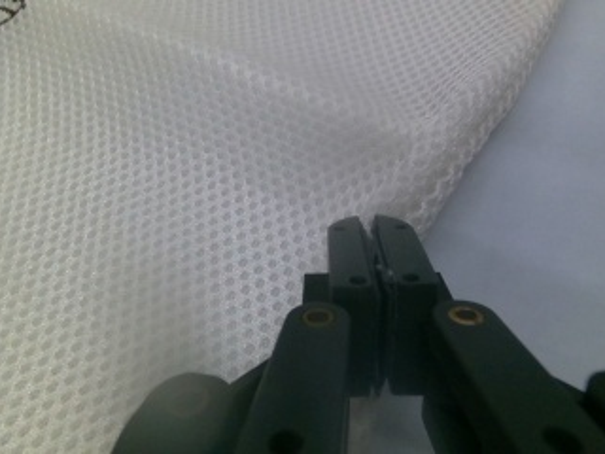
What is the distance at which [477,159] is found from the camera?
140 mm

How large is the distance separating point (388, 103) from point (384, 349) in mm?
95

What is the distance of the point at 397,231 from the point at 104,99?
13.8 cm

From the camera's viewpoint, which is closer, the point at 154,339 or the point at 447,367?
the point at 447,367

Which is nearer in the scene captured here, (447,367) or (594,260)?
(447,367)

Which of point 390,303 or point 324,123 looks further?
point 324,123

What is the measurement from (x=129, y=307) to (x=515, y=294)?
0.113 m

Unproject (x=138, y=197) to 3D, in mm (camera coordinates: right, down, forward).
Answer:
(-54, -10, 139)

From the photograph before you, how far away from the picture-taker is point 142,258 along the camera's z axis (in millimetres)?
123

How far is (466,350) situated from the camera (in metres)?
0.059

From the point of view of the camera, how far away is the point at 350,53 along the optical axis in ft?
0.543

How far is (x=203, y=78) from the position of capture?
15.9 cm

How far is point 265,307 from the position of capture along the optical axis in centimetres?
10.6

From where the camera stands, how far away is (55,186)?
0.152m

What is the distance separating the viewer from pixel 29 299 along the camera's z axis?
0.399 ft

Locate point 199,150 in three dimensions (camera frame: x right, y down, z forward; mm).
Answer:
(-35, -26, 144)
